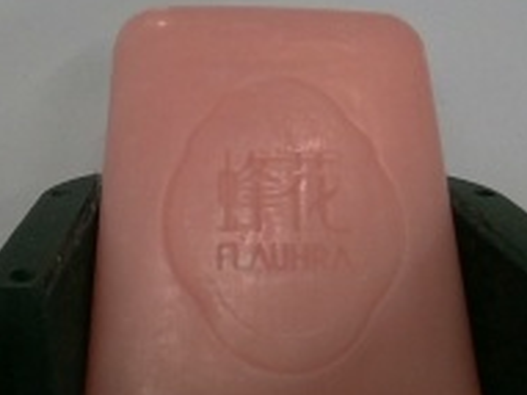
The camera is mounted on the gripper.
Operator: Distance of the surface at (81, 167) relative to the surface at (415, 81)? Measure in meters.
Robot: 0.063 meters
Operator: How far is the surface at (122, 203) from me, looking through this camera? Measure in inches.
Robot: 3.2 inches
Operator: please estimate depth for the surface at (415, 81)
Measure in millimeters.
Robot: 93 millimeters
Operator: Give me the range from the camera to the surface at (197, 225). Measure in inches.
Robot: 3.1 inches
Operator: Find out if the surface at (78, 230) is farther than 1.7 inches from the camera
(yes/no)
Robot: yes
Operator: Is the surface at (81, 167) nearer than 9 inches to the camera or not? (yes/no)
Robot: yes
